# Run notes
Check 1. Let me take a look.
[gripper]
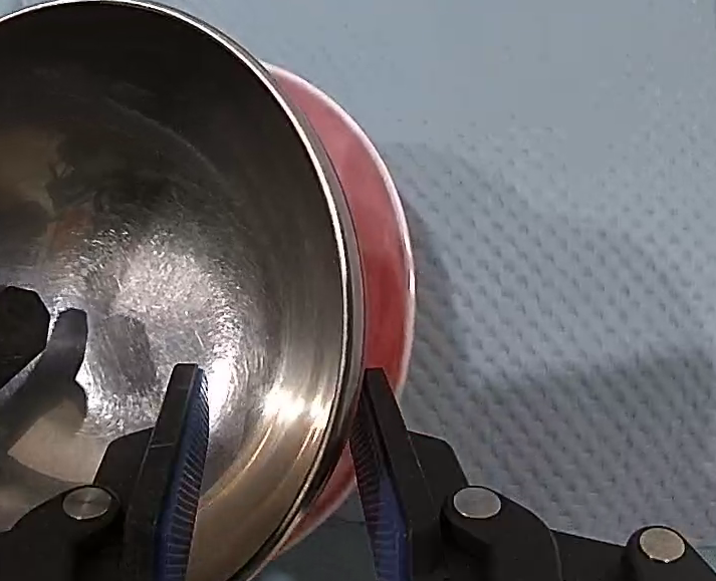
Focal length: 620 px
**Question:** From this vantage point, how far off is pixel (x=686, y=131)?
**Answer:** 7.2 inches

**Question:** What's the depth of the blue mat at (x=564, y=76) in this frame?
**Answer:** 7.7 inches

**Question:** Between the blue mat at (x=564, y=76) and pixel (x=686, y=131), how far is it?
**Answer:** 1.8 inches

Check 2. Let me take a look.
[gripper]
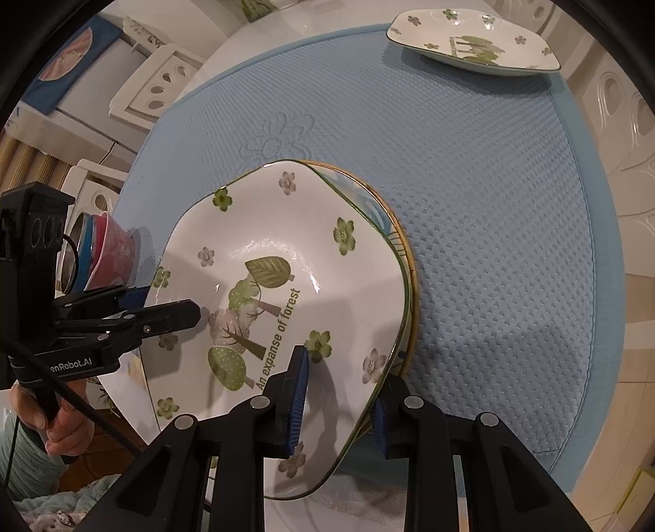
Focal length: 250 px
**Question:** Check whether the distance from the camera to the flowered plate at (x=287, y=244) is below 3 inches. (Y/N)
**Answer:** N

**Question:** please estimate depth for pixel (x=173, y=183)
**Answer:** 10.9 inches

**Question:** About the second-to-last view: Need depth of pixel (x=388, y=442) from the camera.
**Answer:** 3.8 inches

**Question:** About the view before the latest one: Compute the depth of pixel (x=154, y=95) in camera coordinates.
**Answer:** 4.8 inches

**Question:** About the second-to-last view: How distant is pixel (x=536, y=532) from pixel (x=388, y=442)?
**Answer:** 1.1 inches

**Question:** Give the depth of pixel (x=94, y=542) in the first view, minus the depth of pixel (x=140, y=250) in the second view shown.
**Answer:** -8.3 inches

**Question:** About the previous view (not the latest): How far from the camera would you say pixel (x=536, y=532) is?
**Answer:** 3.0 inches

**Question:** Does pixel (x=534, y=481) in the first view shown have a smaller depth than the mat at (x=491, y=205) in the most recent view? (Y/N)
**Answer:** N

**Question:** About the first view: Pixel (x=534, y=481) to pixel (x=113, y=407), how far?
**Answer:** 5.0 inches

